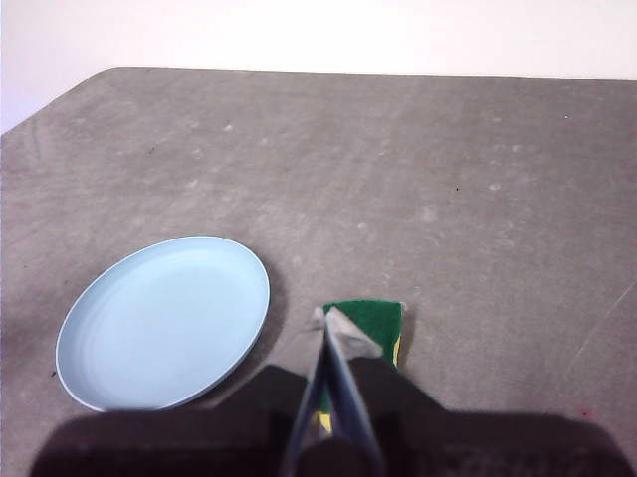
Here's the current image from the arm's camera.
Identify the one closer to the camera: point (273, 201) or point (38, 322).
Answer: point (38, 322)
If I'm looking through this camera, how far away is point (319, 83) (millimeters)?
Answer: 773
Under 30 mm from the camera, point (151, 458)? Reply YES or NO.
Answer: NO
